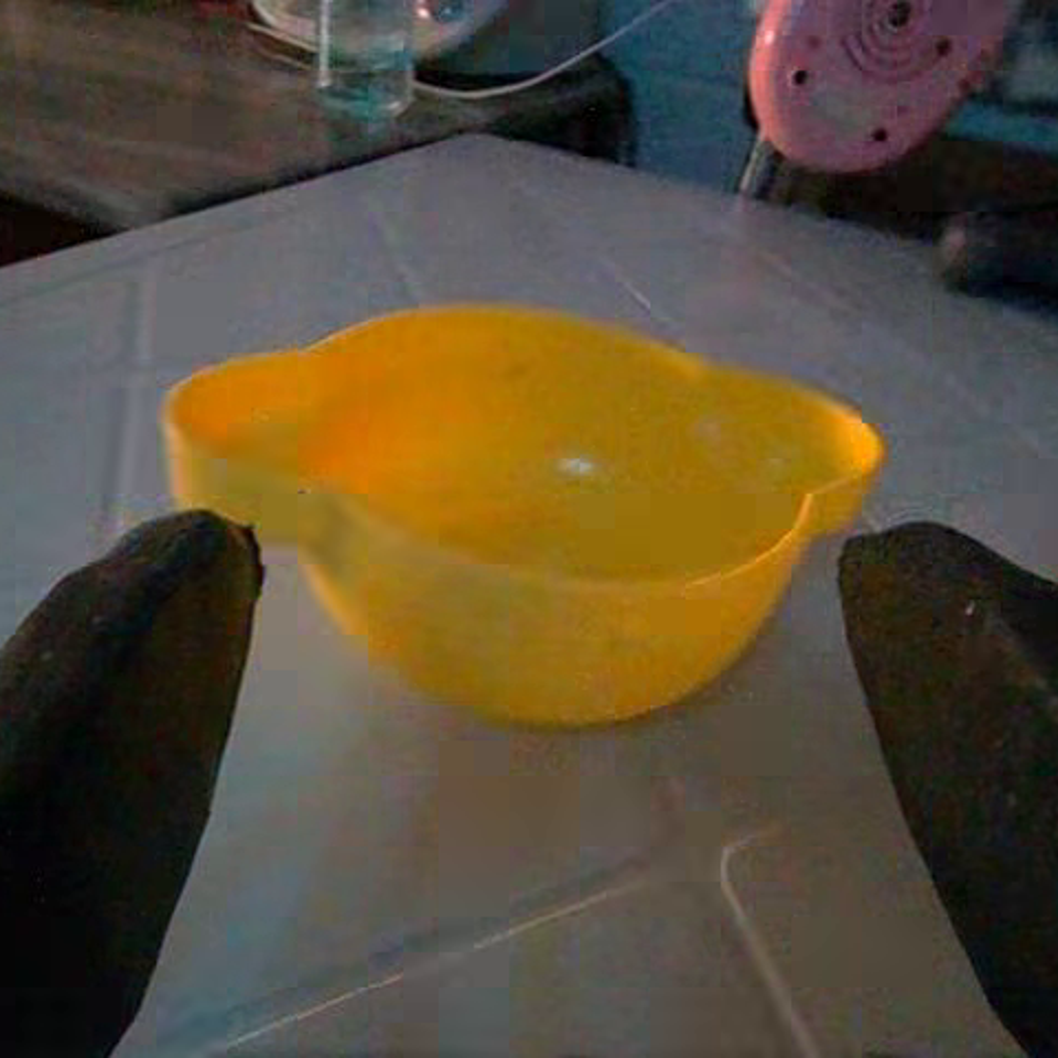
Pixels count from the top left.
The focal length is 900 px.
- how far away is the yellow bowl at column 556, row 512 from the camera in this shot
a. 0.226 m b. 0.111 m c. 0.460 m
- a. 0.226 m
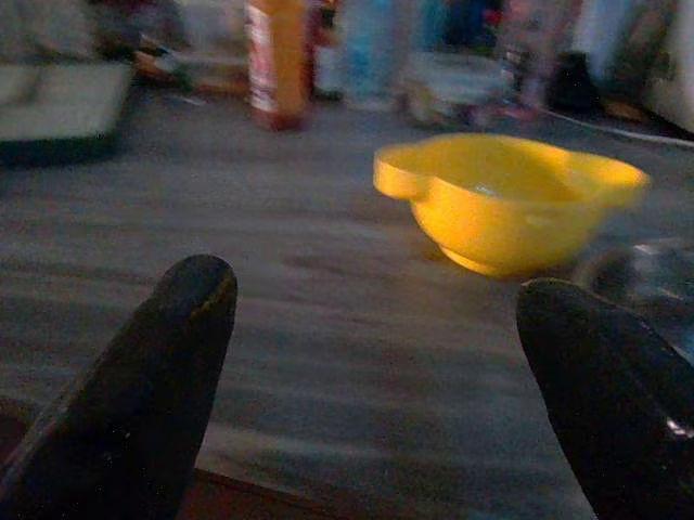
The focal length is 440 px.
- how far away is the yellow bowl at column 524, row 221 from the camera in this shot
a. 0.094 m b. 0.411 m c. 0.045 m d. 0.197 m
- d. 0.197 m
